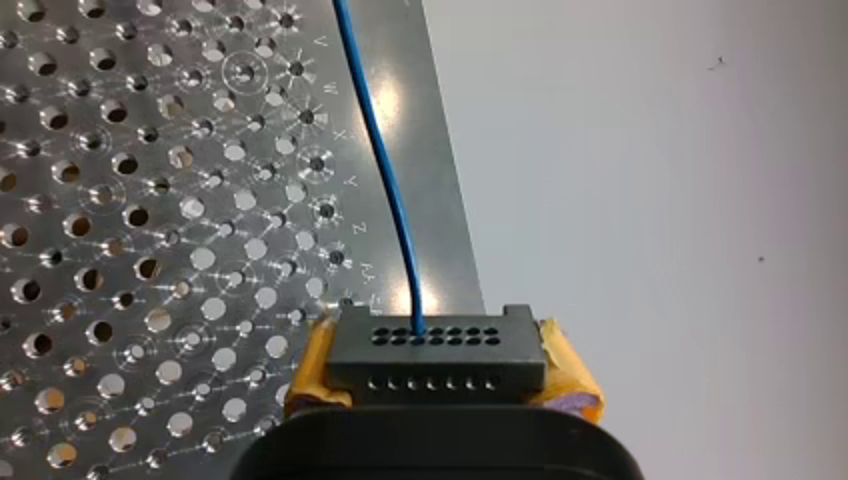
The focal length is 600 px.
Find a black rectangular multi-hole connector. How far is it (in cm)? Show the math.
Position in the image: (475, 363)
Edge pixels: (331, 355), (545, 355)
Span in pixels = 545 − 331 = 214 px
Physical span ≈ 4.0 cm
Distance = focal length × physical span ÷ span in pixels = 600 × 4.0 ÷ 214 = 11.2 cm
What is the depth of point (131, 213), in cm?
22.9
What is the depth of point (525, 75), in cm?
88.5
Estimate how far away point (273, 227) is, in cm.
24.4
